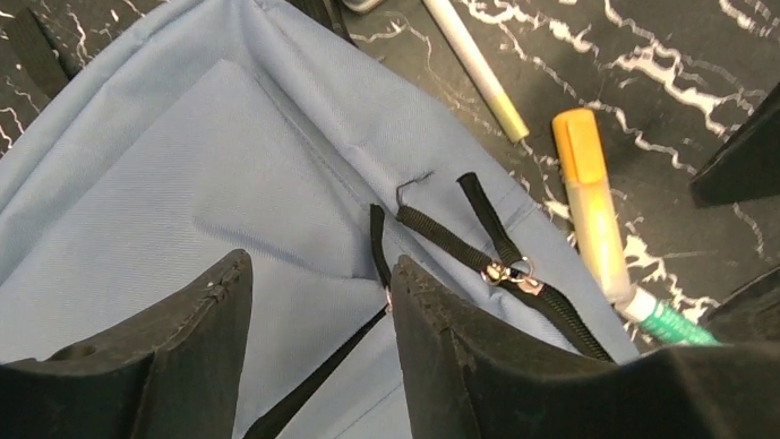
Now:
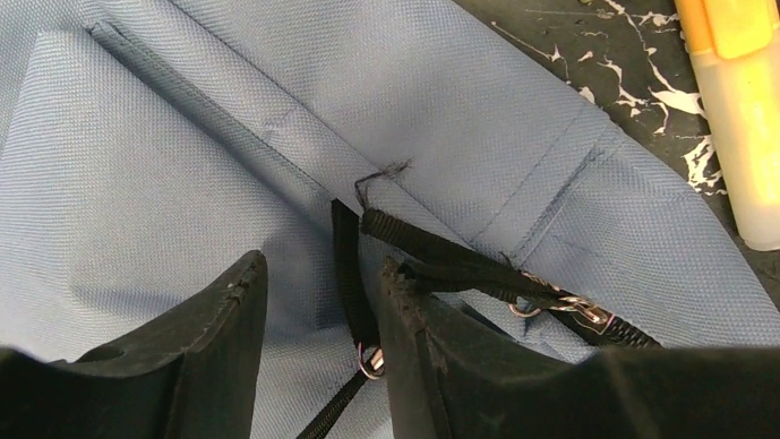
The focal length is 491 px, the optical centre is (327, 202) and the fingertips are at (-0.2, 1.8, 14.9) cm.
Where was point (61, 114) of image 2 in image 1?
[219, 108]
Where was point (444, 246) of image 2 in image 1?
[448, 231]
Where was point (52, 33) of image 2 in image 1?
[231, 62]
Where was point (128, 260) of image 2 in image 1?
[235, 209]
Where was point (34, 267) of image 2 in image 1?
[154, 202]
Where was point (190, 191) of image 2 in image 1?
[288, 175]
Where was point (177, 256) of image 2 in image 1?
[268, 214]
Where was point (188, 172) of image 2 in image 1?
[290, 162]
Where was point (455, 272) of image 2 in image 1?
[454, 245]
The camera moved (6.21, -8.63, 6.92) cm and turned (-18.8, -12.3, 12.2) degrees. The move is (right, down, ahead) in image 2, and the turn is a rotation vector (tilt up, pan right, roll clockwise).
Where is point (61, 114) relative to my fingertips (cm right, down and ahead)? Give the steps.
Match in image 1: (219, 108)
Lens distortion: small
Without the rotation = (219, 108) rotated by (18.8, 12.3, -12.2) degrees = (283, -53)
Disparity in x = 283 − 61 = 222 px
Pixels from centre = 283 − 327 = -44 px
Depth = (focal length × move right − pixels from centre × move ahead) ÷ disparity = (491 × 6.21 − (-44) × 6.92) ÷ 222 = (3049.11 − (-304.48)) ÷ 222 = 3353.59 ÷ 222 = 15.1 cm
Right of the camera = (x − centre x) × depth ÷ focal length = (61 − 327) × 15.1 ÷ 491 = -8.2 cm
Down from the camera = (y − centre y) × depth ÷ focal length = (114 − 202) × 15.1 ÷ 491 = -2.7 cm
From the fingertips = (right, down, depth) − fingertips = (-8.2, -2.7, 15.1) − (-0.2, 1.8, 14.9) = (-8.0, -4.5, 0.2) cm
Between the fingers? no
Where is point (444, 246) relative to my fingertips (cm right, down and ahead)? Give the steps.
Match in image 1: (448, 231)
Lens distortion: small
Without the rotation = (448, 231) rotated by (18.8, 12.3, -12.2) degrees = (562, 20)
Disparity in y = 20 − 246 = -226 px
Pixels from centre = 20 − 202 = -182 px
Depth = (focal length × move down − pixels from centre × move ahead) ÷ disparity = (491 × (-8.63) − (-182) × 6.92) ÷ (-226) = (-4237.33 − (-1259.44)) ÷ (-226) = -2977.89 ÷ (-226) = 13.2 cm
Right of the camera = (x − centre x) × depth ÷ focal length = (444 − 327) × 13.2 ÷ 491 = 3.1 cm
Down from the camera = (y − centre y) × depth ÷ focal length = (246 − 202) × 13.2 ÷ 491 = 1.2 cm
From the fingertips = (right, down, depth) − fingertips = (3.1, 1.2, 13.2) − (-0.2, 1.8, 14.9) = (3.3, -0.6, -1.7) cm
Between the fingers? maybe
